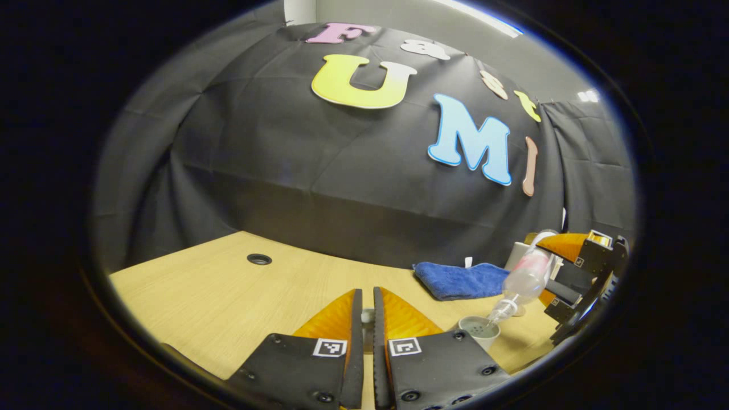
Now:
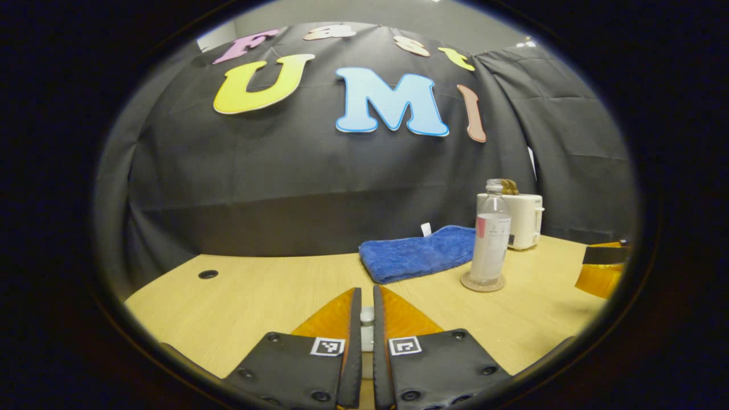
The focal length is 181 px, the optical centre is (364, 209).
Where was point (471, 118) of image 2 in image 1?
[528, 172]
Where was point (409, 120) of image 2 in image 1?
[485, 164]
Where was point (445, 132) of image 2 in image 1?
[508, 182]
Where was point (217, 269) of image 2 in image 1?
[270, 254]
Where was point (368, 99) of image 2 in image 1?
[457, 133]
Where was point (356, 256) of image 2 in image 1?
[411, 272]
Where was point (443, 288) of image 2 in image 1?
[481, 311]
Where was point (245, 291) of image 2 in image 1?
[312, 287]
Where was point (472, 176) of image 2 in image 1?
[514, 225]
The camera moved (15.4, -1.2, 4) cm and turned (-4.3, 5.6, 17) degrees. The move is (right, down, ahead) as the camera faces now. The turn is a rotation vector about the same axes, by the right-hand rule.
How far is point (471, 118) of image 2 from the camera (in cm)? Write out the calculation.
In image 1: (528, 172)
Lens distortion: too large to triangulate
Depth by eye ≈ 55.1 cm
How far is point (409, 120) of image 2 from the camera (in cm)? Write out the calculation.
In image 1: (485, 164)
Lens distortion: too large to triangulate
Depth by eye ≈ 49.9 cm
